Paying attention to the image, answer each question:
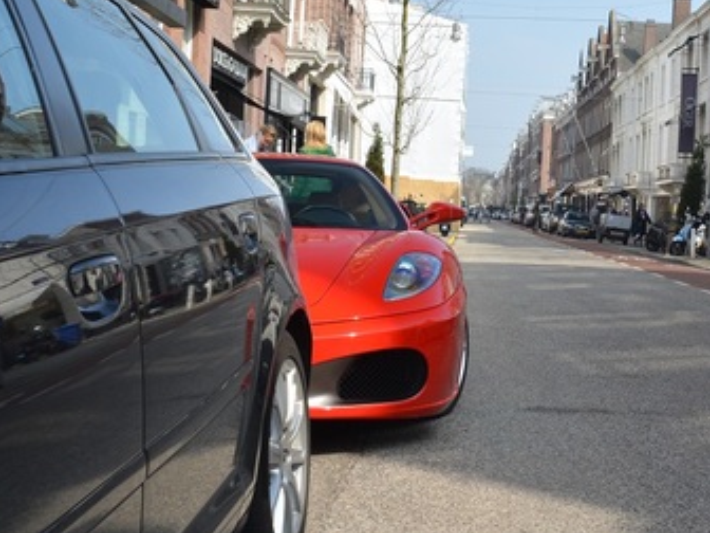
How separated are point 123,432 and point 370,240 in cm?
371

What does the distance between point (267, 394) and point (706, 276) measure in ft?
66.4

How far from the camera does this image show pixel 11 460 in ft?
5.26

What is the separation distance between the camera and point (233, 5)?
83.3ft

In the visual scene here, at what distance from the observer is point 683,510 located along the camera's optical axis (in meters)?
4.29

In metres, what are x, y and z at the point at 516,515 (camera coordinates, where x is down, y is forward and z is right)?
(0.94, 4.22, 0.61)

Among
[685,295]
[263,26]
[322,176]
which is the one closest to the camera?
[322,176]

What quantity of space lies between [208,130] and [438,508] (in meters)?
1.75

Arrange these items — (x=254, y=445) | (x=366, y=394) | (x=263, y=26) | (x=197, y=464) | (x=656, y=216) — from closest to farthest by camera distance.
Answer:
(x=197, y=464) < (x=254, y=445) < (x=366, y=394) < (x=263, y=26) < (x=656, y=216)

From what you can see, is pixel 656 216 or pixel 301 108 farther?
pixel 656 216

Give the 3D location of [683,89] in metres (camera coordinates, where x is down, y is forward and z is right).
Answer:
(-8.21, 51.80, 15.23)

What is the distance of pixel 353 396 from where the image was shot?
4.95m

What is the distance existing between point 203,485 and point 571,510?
84.2 inches

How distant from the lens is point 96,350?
1.89 metres

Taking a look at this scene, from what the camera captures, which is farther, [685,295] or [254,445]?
[685,295]

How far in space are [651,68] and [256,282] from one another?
66075 millimetres

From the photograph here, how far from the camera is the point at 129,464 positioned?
2035mm

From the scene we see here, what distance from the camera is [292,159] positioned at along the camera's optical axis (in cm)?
648

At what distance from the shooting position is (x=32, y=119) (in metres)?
2.06

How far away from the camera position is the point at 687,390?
284 inches

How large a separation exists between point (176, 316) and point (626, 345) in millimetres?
7661

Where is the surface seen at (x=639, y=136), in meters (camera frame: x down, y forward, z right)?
(-8.09, 69.45, 17.63)
